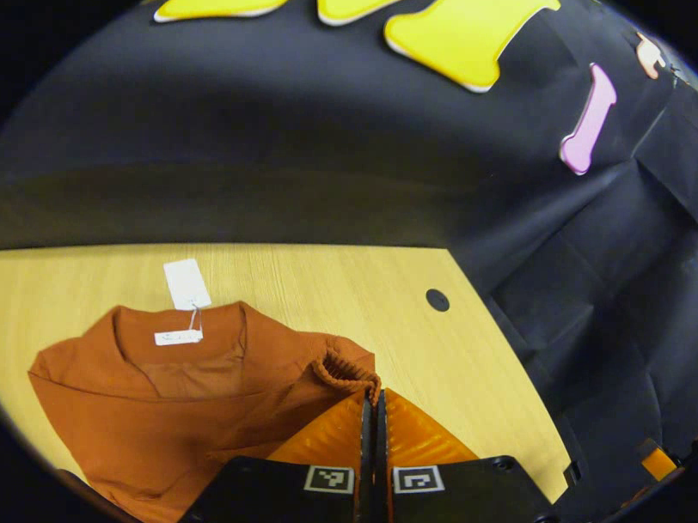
Estimate the distance from the camera to the surface at x=263, y=124.
1) 0.218 meters
2) 0.358 meters
=> 1
What's the depth to the surface at x=525, y=222?
1) 0.101 meters
2) 0.325 meters
3) 0.182 meters
4) 0.581 meters
=> 4
distance camera the surface at x=409, y=300
1) 0.658 meters
2) 0.445 meters
=> 2
Say the depth of the surface at x=322, y=329.
1) 0.213 meters
2) 0.134 meters
3) 0.338 meters
=> 3
Give me the depth of the surface at x=422, y=376.
1) 0.102 meters
2) 0.335 meters
3) 0.185 meters
=> 2
Say the depth of the surface at x=449, y=407.
1) 0.308 meters
2) 0.535 meters
=> 1
